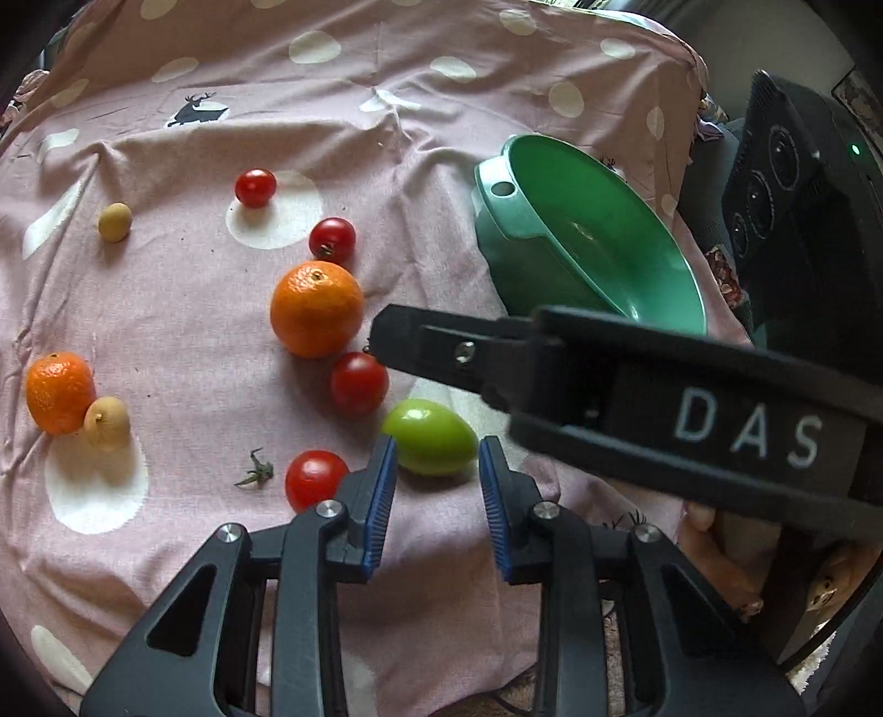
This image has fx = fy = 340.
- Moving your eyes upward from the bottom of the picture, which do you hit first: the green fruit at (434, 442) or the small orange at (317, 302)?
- the green fruit
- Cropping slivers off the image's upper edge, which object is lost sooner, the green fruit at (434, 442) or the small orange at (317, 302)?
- the small orange
